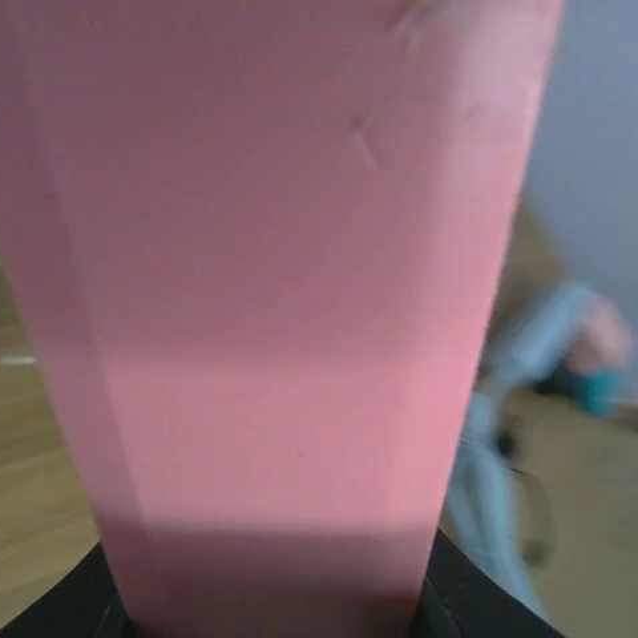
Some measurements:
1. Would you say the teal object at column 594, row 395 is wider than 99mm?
no
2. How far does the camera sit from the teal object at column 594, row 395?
about 540mm
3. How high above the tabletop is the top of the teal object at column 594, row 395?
about 46mm
